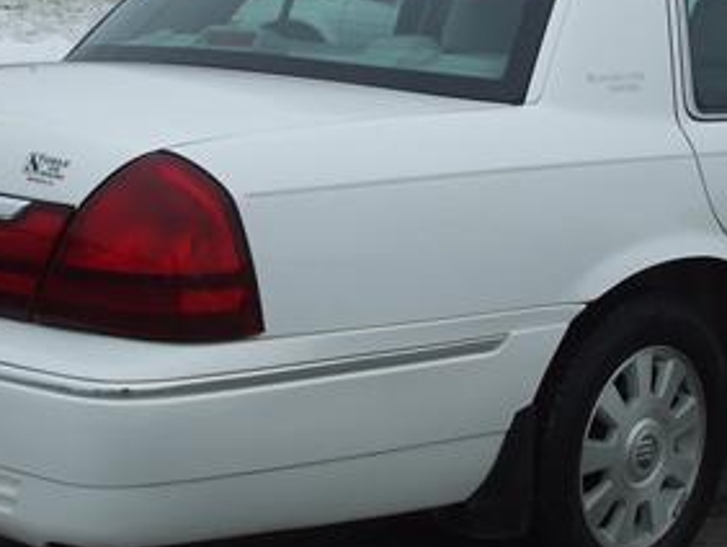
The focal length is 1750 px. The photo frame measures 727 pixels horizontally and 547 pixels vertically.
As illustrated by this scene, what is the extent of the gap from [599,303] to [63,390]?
1218 mm

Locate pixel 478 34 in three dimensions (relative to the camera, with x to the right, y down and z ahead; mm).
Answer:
(256, -532, 3877)

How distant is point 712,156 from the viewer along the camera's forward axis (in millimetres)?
3970

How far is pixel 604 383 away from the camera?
3.72 meters

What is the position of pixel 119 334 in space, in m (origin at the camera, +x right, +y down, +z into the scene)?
(-0.43, 0.11, 3.14)

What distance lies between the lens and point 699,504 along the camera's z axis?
13.5ft

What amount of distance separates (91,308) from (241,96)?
0.66 metres

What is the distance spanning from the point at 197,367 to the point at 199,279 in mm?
155

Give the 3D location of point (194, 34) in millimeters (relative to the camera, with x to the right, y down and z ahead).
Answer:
(-412, -584, 4285)

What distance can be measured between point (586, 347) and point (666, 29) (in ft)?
2.69

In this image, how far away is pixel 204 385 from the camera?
3111 millimetres

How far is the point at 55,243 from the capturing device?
3.16m

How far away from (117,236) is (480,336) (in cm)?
77

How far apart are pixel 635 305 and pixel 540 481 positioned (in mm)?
441

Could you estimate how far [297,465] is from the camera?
3.26 metres

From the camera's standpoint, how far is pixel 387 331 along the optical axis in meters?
3.32

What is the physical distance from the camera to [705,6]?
4.20 metres

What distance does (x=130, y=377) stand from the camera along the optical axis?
3.07 meters
